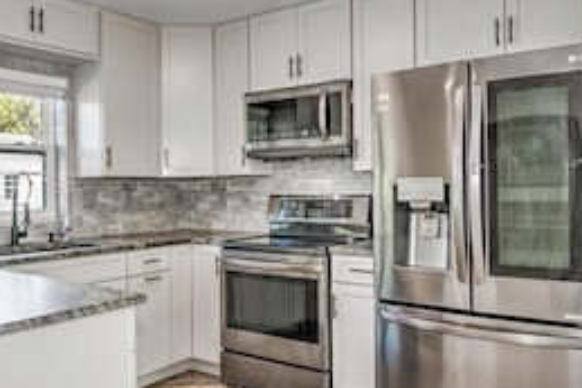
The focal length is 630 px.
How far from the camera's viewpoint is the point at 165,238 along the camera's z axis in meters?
3.95

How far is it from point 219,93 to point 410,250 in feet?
6.46

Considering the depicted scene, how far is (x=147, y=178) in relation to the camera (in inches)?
170

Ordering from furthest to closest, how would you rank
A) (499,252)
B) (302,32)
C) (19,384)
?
1. (302,32)
2. (499,252)
3. (19,384)

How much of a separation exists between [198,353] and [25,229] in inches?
52.2

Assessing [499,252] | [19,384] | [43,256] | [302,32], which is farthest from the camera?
[302,32]

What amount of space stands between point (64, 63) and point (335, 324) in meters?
2.35

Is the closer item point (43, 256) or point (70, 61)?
point (43, 256)

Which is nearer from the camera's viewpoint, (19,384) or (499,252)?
(19,384)

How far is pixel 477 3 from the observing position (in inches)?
128

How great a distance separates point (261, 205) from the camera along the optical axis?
4482 millimetres

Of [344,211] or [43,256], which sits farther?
[344,211]

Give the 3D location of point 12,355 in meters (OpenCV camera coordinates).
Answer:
(-0.72, 0.42, 1.54)

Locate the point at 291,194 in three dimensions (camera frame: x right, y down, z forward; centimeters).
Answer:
(-2, 0, 430)

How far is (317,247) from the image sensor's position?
11.3 feet

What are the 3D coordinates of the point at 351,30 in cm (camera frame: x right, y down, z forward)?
(33, -95, 367)

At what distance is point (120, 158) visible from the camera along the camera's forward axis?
153 inches

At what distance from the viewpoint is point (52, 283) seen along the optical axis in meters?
2.09

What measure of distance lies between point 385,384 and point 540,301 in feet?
2.69

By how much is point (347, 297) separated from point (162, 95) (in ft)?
6.19

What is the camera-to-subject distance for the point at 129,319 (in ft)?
6.14

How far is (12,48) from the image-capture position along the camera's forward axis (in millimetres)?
3447

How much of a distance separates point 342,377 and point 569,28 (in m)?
2.05
